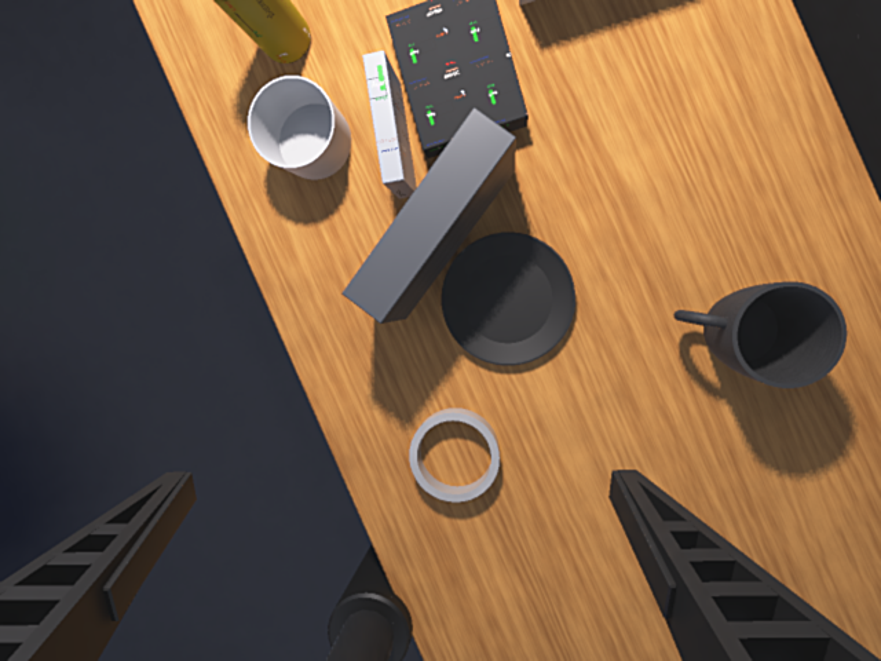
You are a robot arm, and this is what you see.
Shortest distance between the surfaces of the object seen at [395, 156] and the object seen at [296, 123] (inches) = 1.5
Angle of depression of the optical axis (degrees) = 82
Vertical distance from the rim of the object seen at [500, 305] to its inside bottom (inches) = 0.3
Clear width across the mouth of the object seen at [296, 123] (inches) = 3.2
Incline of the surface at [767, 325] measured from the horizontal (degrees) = 0
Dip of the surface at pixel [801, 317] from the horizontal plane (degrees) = 85
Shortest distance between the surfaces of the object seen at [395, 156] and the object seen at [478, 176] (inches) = 0.9
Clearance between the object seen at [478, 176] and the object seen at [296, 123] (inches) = 4.2
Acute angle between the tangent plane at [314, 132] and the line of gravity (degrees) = 90
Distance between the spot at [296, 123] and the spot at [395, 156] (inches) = 6.1
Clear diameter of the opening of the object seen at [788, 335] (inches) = 3.1
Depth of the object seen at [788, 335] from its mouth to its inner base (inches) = 3.6
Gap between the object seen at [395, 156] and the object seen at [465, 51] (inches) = 0.2
